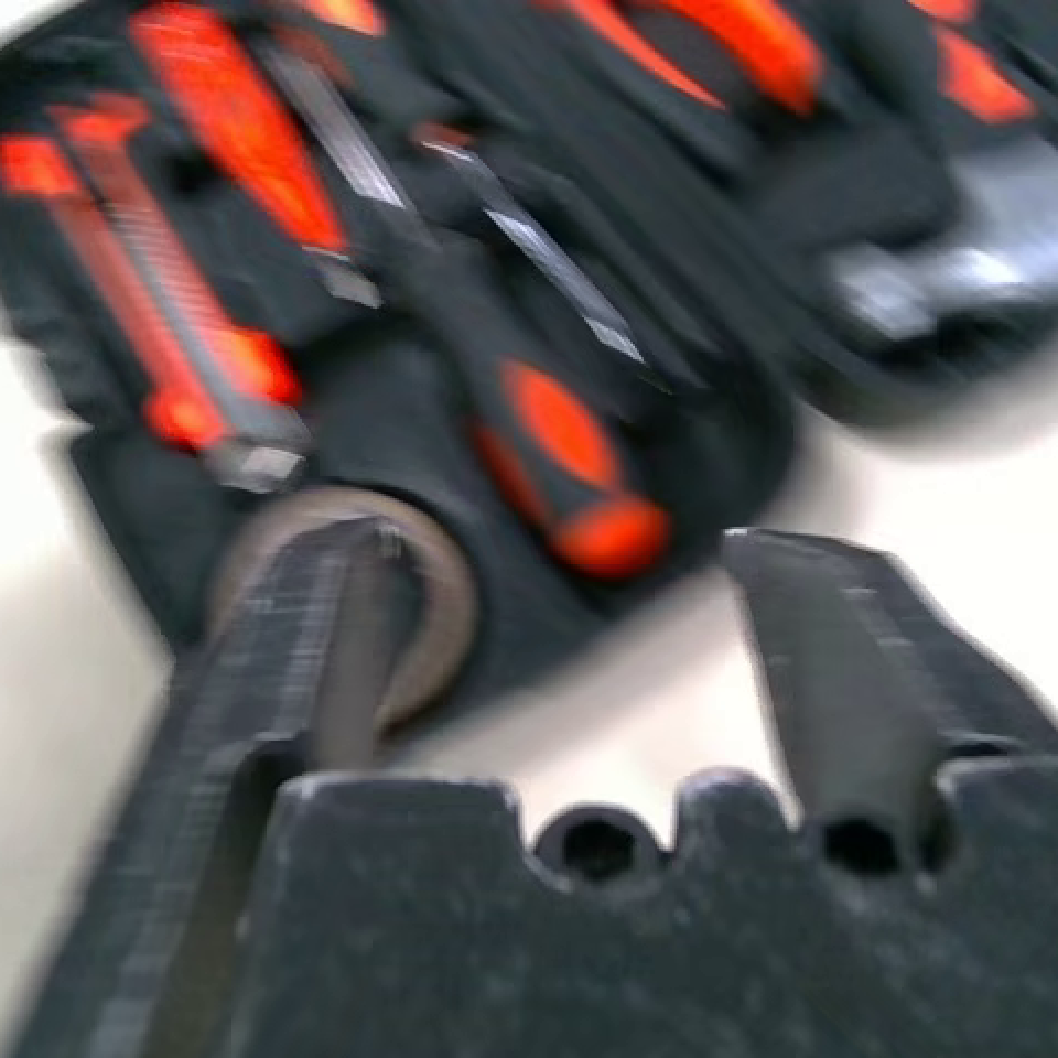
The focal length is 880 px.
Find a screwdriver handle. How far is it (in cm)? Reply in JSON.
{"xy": [554, 461], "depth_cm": 18.0}
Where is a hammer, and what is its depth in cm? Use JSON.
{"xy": [1050, 236], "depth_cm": 19.0}
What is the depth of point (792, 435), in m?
0.174
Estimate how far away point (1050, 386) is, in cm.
19.0
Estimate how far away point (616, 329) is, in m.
0.201
